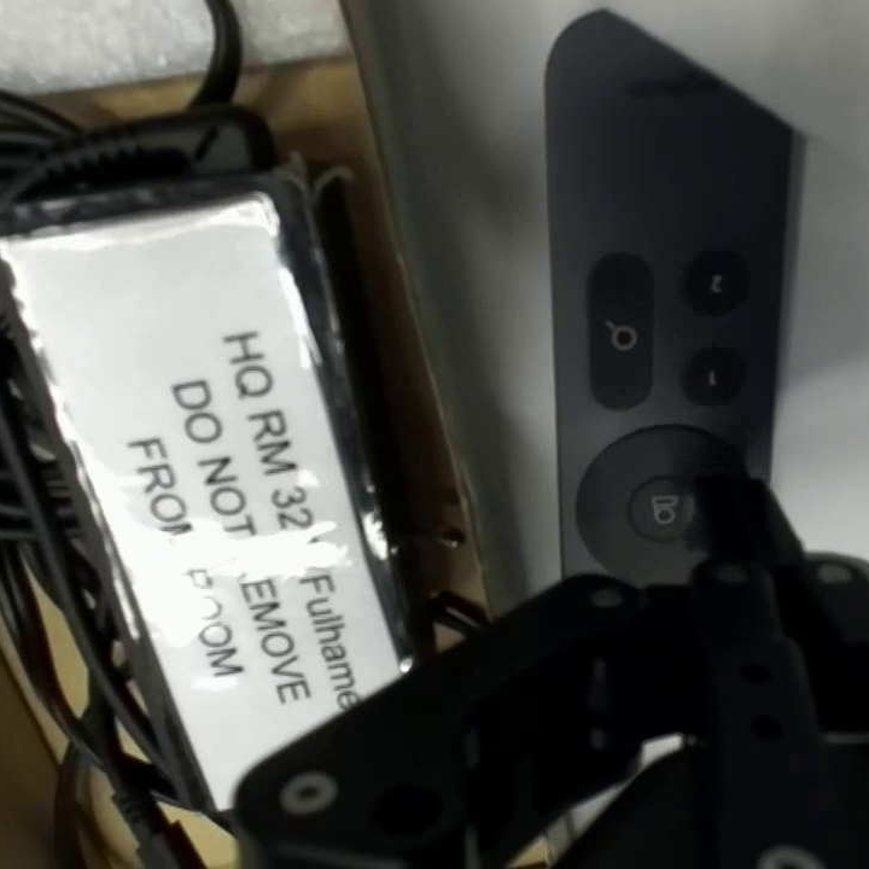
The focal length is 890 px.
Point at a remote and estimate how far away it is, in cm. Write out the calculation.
Pixel: (668, 152)
Opposite edges: (553, 300), (781, 294)
Span in the image = √((781 - 553)² + (300 - 294)²) = 228 px
Physical span ≈ 4.5 cm
Distance = focal length · physical span / span in the image = 890 · 4.5 / 228 = 17.6 cm
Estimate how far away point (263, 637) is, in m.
0.15
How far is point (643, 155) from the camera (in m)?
0.17
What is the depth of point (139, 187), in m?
0.12
